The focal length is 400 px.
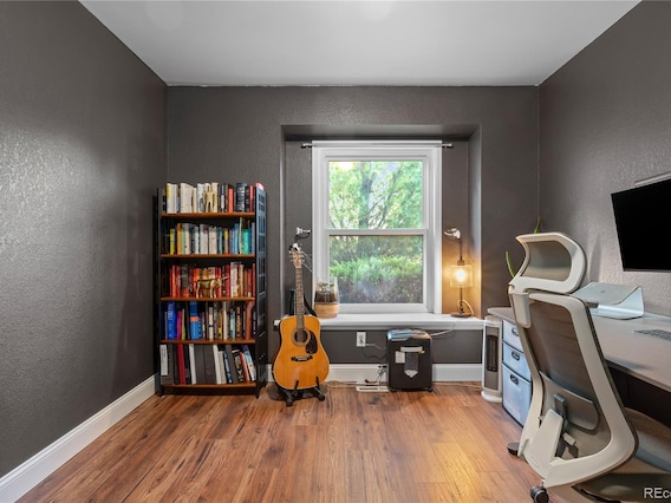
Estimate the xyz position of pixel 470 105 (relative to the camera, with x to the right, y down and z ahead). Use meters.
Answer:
(1.15, -1.23, 3.35)

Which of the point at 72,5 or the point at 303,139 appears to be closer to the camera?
the point at 72,5

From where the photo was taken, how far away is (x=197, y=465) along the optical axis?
2084mm

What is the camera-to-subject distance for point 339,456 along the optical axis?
2.16m

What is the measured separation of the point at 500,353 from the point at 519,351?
0.37 meters

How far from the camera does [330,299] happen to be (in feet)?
11.4

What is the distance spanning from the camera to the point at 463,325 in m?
3.36

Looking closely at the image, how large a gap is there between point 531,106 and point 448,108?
71 centimetres

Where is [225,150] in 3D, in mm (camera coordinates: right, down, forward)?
(-932, -855, 3393)

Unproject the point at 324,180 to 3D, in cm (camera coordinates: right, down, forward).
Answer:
(-10, -66, 370)

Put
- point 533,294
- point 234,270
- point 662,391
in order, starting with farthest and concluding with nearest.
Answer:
point 234,270 → point 662,391 → point 533,294

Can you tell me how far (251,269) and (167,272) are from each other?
638 mm

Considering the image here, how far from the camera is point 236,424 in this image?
2.58 meters

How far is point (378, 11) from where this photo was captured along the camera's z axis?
2.31 meters

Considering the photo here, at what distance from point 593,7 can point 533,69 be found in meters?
0.78

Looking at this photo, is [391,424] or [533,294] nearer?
[533,294]

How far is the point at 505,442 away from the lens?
231 centimetres

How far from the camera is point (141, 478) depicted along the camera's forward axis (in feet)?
6.49

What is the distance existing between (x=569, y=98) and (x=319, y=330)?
2.54 m

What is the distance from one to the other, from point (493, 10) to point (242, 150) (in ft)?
6.86

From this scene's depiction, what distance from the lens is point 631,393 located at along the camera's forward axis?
85.5 inches

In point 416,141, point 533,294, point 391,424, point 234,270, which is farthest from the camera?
point 416,141

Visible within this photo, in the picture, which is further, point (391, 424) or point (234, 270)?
point (234, 270)
